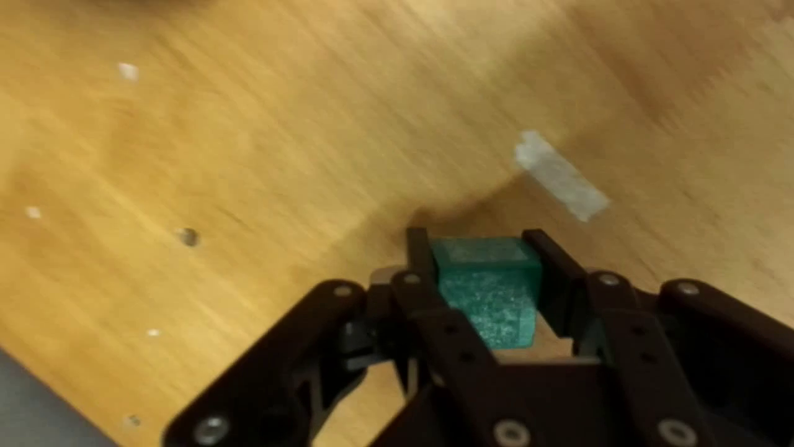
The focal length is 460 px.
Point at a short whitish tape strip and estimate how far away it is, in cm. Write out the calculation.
Location: (561, 178)
Edge pixels: (520, 141), (597, 213)
Size in pixels = sqrt((597 - 520)**2 + (213 - 141)**2) = 105 px
True size ~ 4.1 cm
Distance from the camera = focal length * true size / size in pixels = 460 * 4.1 / 105 = 18.0 cm
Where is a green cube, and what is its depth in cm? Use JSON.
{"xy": [490, 298], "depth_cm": 14.6}
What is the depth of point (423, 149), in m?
0.184
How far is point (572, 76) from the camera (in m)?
0.164
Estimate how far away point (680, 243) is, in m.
0.175
